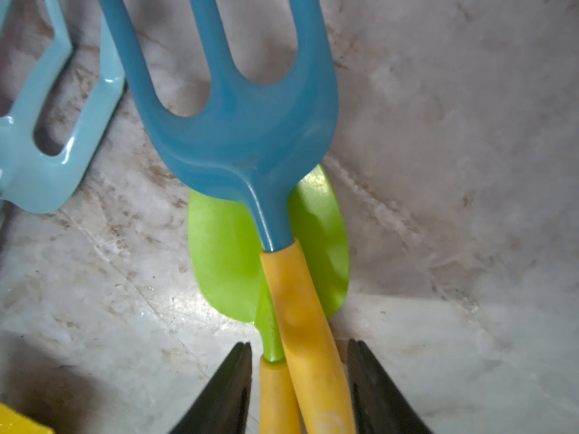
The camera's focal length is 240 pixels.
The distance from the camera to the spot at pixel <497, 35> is 8 centimetres.
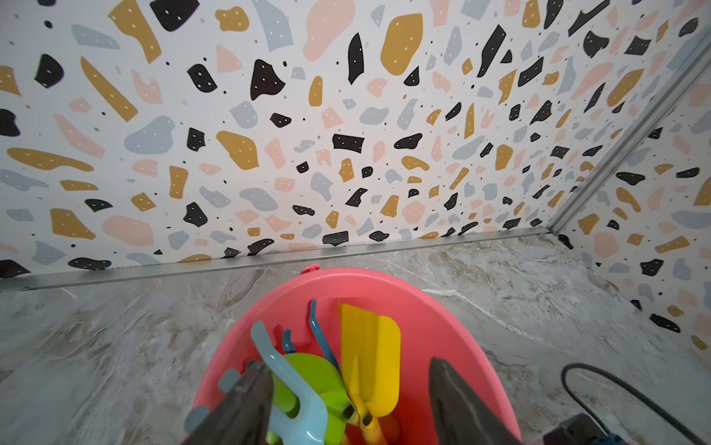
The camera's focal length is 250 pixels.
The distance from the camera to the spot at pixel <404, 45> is 32 centimetres.
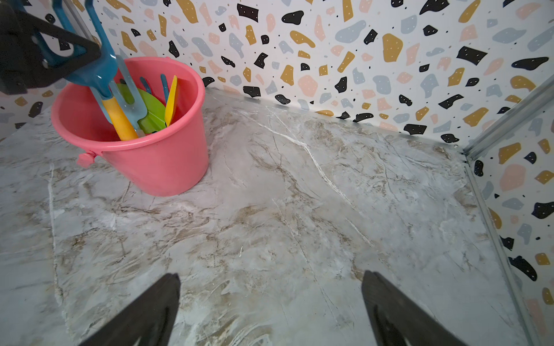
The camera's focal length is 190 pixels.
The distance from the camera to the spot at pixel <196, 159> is 37 centimetres.
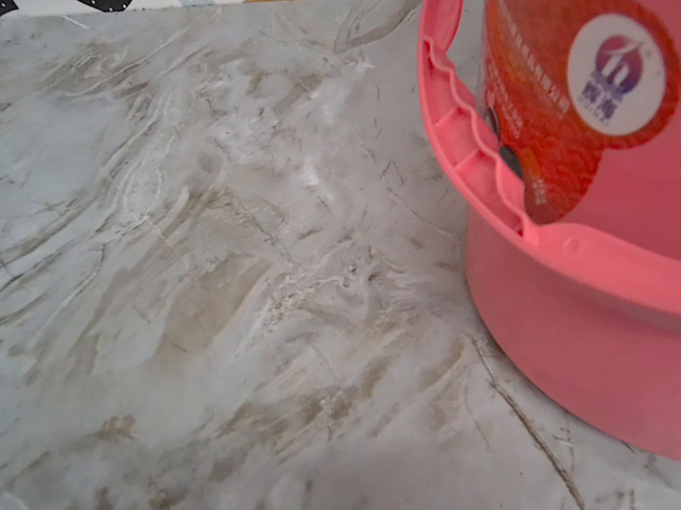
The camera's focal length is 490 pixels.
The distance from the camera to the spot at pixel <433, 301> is 21 centimetres.
